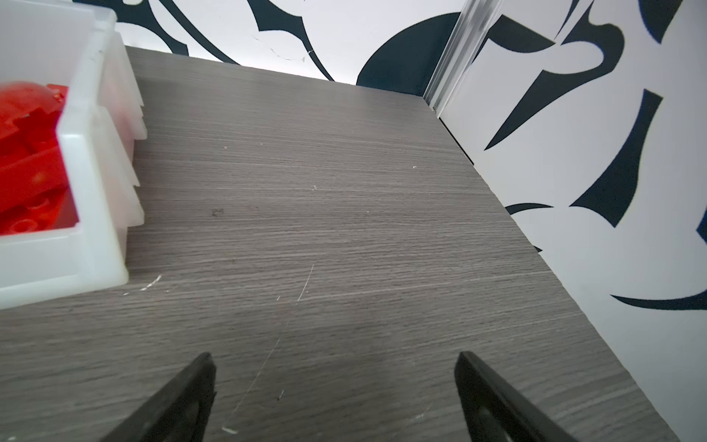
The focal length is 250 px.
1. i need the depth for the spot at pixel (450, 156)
33.9 cm
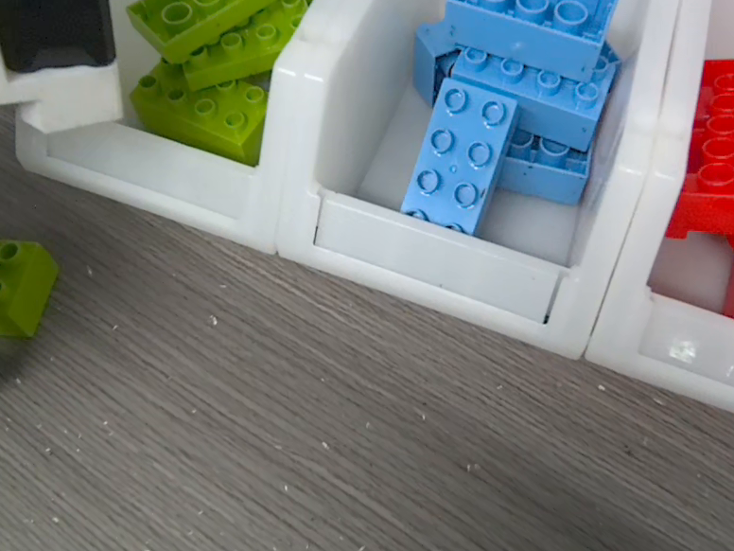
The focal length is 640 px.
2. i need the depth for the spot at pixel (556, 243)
27.1 cm
